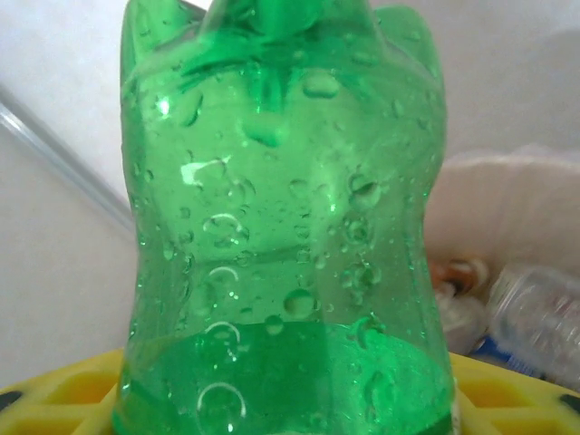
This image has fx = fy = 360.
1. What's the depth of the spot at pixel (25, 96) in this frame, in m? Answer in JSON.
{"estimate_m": 0.616}
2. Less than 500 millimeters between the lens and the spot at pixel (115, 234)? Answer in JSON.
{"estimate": false}
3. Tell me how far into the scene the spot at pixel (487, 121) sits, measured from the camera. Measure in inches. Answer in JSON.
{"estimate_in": 18.9}
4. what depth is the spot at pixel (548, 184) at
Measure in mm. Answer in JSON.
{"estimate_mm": 291}
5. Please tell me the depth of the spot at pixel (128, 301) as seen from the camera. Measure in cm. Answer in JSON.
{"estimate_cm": 81.5}
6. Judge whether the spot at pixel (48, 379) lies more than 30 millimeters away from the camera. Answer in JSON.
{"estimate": true}
